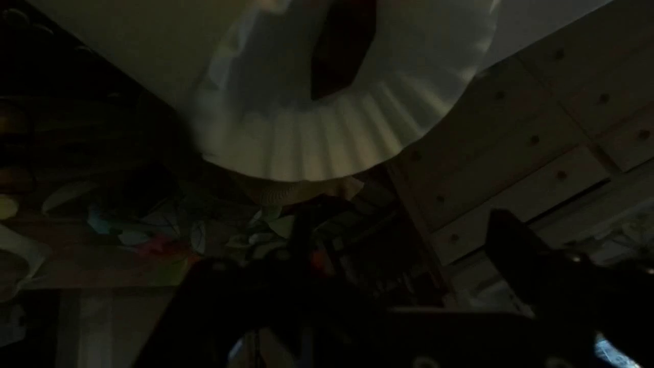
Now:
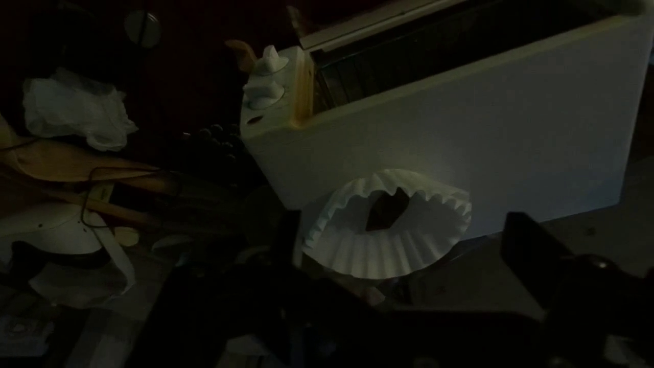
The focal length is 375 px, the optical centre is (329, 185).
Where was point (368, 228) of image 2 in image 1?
[314, 94]
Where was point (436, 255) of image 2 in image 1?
[441, 109]
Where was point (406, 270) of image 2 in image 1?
[395, 148]
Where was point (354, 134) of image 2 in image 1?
out of view
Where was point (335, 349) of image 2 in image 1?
on the gripper
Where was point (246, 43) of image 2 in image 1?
out of view
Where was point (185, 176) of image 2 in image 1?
[29, 98]
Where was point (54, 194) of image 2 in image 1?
out of view
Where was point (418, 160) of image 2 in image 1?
out of view
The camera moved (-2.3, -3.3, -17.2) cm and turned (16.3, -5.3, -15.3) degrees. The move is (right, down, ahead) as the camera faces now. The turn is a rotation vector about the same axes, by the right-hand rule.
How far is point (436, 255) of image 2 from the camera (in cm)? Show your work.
Match in image 1: (441, 109)
Lens distortion: small
With the camera's turn undone = (441, 109) rotated by (-16.3, 5.3, 15.3) degrees = (481, 253)
Parallax in x = 481 - 436 = 45 px
Pixels from centre = 481 - 329 = 152 px
Depth = (focal length * move right - pixels from centre * move ahead) / parallax = (375 * (-2.3) - 152 * (-17.2)) / 45 = (-862.5 - (-2614.4)) / 45 = 1751.9 / 45 = 38.9 cm
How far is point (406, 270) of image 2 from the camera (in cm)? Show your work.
Match in image 1: (395, 148)
Lens distortion: small
With the camera's turn undone = (395, 148) rotated by (-16.3, 5.3, 15.3) degrees = (426, 279)
Parallax in x = 426 - 406 = 20 px
Pixels from centre = 426 - 329 = 97 px
Depth = (focal length * move right - pixels from centre * move ahead) / parallax = (375 * (-2.3) - 97 * (-17.2)) / 20 = (-862.5 - (-1668.4)) / 20 = 805.9 / 20 = 40.3 cm
